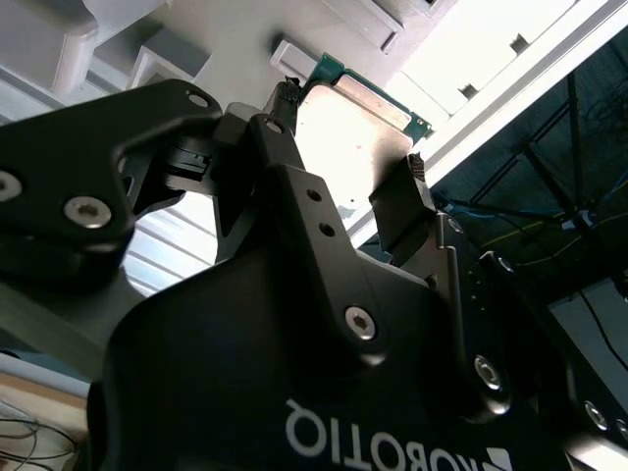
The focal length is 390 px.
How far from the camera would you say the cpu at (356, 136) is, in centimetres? 15.6 cm
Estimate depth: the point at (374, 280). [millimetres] 93 mm
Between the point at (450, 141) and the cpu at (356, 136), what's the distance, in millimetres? 172 mm
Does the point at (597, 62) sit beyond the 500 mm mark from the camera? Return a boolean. true
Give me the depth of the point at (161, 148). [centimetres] 10.0 cm
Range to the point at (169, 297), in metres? 0.067 m
